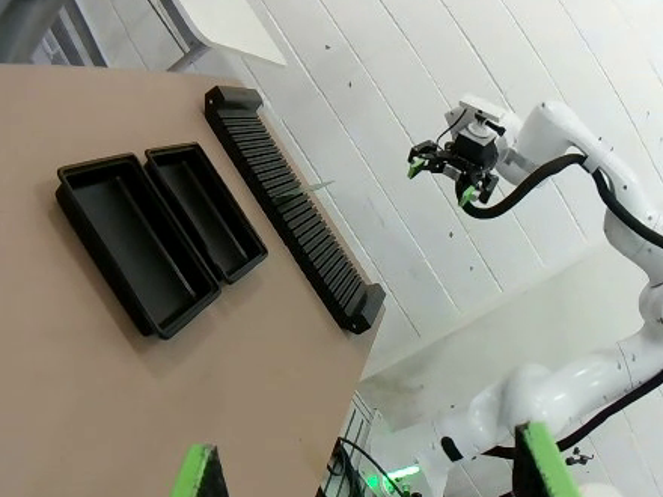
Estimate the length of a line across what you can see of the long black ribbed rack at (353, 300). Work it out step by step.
Actual size ≈ 46.9 cm
Opposite edges: (219, 87), (371, 325)
Size in the image = √((371 - 219)² + (325 - 87)²) = 282 px
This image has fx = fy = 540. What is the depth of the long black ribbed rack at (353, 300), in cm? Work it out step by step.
Depth = focal length × actual size / size in the image = 540 × 46.9 / 282 = 89.8 cm
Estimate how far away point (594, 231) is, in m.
1.900
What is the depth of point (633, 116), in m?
1.787
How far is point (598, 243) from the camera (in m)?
1.904
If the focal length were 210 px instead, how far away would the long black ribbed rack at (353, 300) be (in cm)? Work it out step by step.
Depth = focal length × actual size / size in the image = 210 × 46.9 / 282 = 34.9 cm
